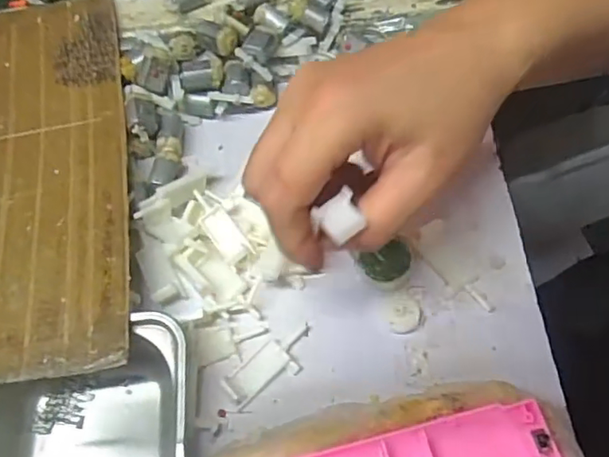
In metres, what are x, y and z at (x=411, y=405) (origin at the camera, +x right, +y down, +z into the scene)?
(0.051, 0.084, 0.275)

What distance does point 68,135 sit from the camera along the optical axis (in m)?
0.364

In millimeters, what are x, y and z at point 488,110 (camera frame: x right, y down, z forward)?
(75, -49, 237)

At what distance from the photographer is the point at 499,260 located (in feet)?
1.145

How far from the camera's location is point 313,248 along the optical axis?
240 mm

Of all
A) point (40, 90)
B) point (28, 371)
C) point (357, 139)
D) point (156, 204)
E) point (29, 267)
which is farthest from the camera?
point (40, 90)

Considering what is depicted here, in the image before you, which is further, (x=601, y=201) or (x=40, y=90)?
(x=601, y=201)

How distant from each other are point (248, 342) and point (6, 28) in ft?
0.984

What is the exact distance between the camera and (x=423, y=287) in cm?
34.0

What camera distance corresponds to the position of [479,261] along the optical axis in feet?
1.144

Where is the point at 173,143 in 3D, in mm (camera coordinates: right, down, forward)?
(-88, -56, 373)

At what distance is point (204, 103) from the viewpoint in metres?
0.390

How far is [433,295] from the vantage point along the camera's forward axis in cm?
33.9

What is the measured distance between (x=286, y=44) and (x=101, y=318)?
233mm

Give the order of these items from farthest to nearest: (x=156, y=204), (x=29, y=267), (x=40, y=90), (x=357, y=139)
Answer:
(x=40, y=90) > (x=156, y=204) > (x=29, y=267) > (x=357, y=139)

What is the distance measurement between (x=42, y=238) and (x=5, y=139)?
9.2cm

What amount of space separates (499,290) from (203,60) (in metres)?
0.243

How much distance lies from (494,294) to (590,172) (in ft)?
1.763

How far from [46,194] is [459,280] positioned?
255 mm

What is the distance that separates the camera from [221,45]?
1.284ft

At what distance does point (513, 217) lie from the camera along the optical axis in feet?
1.179

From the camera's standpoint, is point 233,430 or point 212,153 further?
point 212,153

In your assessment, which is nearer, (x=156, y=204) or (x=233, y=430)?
(x=233, y=430)
